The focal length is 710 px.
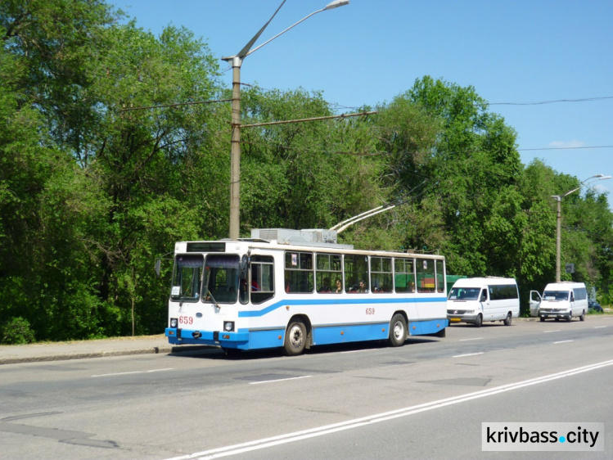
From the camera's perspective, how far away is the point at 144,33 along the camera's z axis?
30.1m

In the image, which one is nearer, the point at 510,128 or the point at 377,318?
the point at 377,318

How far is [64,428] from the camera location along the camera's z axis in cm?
775

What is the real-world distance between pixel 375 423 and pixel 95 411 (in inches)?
138

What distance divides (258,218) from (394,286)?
58.1ft

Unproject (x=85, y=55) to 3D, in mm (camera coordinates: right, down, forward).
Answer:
(-7601, -6010, 24449)

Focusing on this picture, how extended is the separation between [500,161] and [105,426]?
181 feet

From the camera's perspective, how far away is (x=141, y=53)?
1127 inches

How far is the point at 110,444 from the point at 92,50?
2054 centimetres

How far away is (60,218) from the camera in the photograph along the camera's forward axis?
21855 millimetres

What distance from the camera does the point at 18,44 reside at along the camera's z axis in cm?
2398

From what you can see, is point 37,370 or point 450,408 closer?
point 450,408

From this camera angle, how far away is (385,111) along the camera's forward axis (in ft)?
174

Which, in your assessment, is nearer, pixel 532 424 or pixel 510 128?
pixel 532 424

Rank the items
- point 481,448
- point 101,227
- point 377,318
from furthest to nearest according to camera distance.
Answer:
point 101,227
point 377,318
point 481,448

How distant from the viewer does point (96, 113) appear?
25777 millimetres

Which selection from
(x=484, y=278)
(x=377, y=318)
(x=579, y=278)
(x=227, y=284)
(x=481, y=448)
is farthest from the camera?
(x=579, y=278)

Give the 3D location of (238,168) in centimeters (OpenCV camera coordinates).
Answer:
(-187, -170, 1953)

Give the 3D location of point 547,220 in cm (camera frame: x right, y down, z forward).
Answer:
(1956, -77, 5779)

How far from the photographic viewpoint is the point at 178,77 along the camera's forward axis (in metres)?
27.1

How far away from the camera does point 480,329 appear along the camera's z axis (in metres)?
34.5

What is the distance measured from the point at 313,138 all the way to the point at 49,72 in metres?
17.5

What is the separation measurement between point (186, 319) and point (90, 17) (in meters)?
12.8
